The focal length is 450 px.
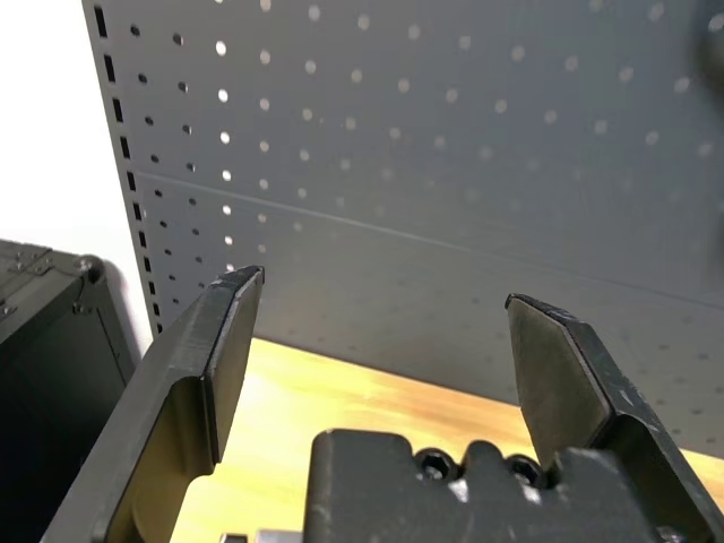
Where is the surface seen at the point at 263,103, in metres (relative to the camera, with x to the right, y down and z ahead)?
(-0.052, -0.093, 0.238)

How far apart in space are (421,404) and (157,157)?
24.2 cm

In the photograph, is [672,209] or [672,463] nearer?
[672,463]

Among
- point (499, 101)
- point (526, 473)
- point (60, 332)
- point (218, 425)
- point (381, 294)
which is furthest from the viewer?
point (60, 332)

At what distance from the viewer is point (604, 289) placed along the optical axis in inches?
10.39

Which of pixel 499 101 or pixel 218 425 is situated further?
pixel 499 101

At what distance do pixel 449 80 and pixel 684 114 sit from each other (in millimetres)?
107

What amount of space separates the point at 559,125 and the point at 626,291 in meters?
0.114

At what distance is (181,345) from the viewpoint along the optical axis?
8.4 cm

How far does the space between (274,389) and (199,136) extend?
18.0cm

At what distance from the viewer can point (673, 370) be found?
11.49 inches

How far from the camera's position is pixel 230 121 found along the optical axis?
249 millimetres

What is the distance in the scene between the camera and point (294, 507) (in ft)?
0.858

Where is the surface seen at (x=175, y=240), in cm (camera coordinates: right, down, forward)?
(-12.8, -2.5, 31.1)

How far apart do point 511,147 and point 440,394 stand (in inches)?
7.31

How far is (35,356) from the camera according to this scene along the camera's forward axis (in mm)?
486

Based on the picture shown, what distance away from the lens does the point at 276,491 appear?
268mm

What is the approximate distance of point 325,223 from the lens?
27.6 centimetres

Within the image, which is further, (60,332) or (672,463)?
(60,332)

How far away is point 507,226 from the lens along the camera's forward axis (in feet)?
0.828

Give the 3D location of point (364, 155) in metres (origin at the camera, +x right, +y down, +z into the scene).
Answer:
(0.003, -0.066, 0.244)

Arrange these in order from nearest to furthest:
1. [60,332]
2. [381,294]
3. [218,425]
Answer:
[218,425], [381,294], [60,332]

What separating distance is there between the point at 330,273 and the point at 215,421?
218 millimetres
